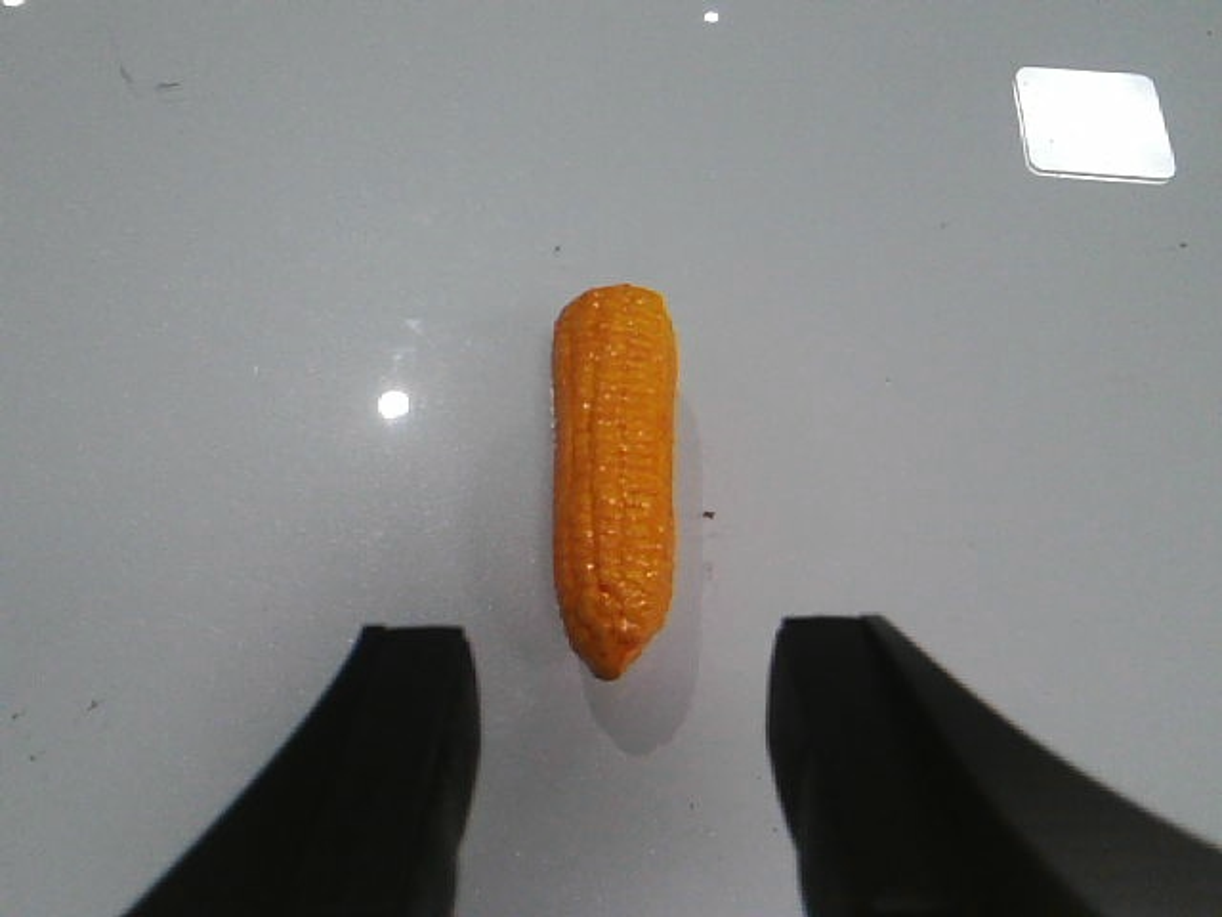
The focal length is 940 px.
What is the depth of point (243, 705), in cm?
29.7
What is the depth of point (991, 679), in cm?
30.7
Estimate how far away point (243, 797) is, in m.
0.083
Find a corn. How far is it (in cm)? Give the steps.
Location: (613, 352)
Edge pixels: (614, 287), (614, 677)
Size in pixels = 677 − 287 = 390 px
True size ≈ 13.2 cm
Depth = focal length × true size ÷ size in pixels = 940 × 13.2 ÷ 390 = 31.8 cm
